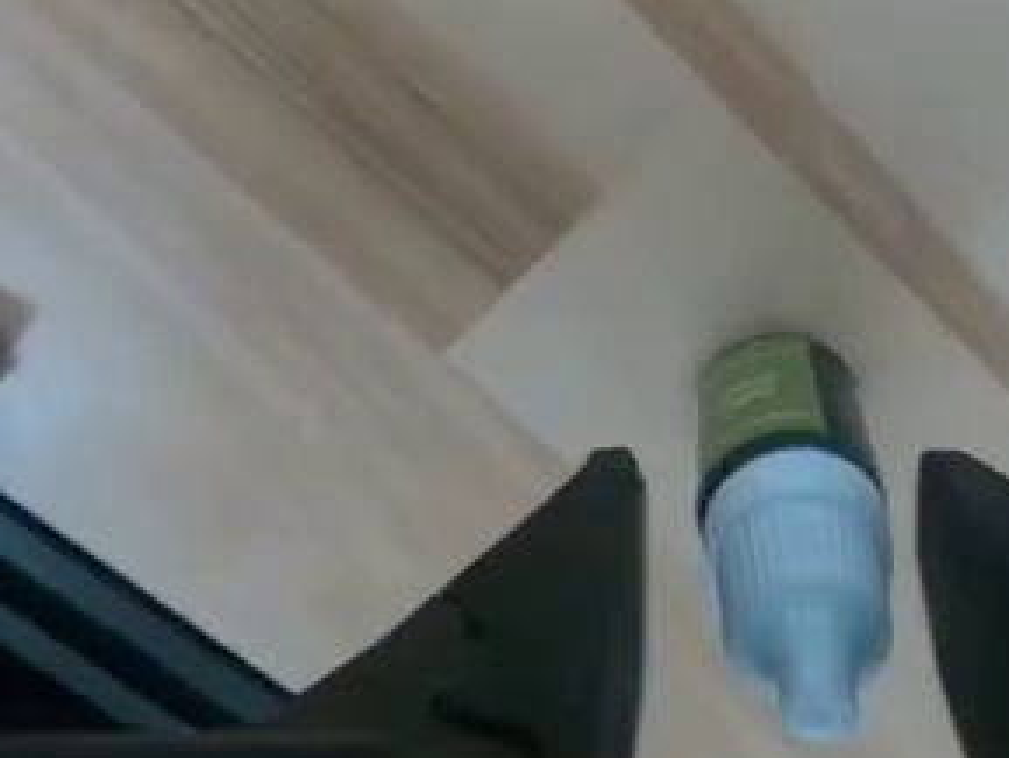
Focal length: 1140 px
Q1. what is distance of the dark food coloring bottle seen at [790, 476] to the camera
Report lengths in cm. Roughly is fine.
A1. 10

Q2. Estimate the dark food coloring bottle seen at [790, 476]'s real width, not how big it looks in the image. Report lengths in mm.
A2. 17

